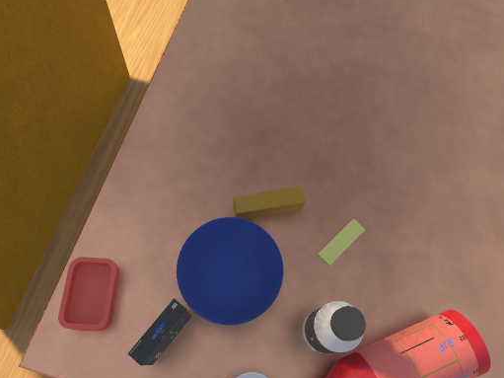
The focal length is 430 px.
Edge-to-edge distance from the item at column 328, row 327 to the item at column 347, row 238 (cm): 5.2cm
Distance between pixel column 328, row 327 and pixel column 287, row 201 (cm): 16.2cm
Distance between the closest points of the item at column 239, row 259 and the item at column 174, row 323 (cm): 0.5cm
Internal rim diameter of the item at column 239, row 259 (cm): 11.6cm
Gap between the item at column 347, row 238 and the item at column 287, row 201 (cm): 5.3cm
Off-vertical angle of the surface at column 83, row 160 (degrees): 1 deg
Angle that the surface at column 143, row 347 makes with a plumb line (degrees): 90 deg
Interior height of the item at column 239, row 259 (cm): 3.7cm
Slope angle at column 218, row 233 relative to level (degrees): 57 deg
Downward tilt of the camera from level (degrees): 68 deg
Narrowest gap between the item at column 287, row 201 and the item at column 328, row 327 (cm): 12.3cm
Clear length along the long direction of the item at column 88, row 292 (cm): 6.7cm
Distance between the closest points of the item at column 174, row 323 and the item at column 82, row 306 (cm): 5.0cm
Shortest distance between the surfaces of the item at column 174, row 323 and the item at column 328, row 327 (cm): 12.9cm
